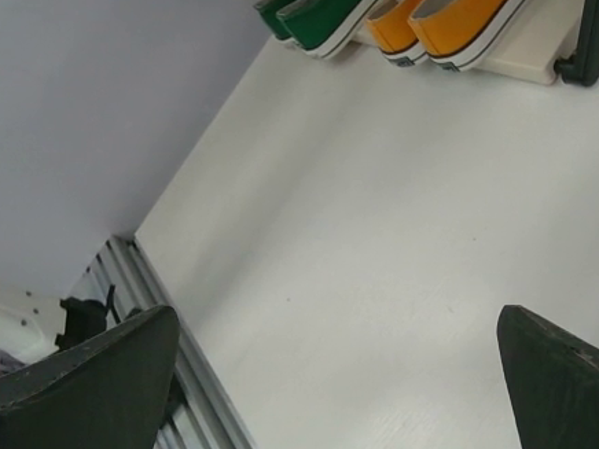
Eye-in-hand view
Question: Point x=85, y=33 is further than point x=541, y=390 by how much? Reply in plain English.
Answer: Something like 685 mm.

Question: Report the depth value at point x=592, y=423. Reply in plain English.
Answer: Looks like 88 mm.

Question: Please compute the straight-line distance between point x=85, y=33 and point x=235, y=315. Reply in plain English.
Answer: Around 462 mm.

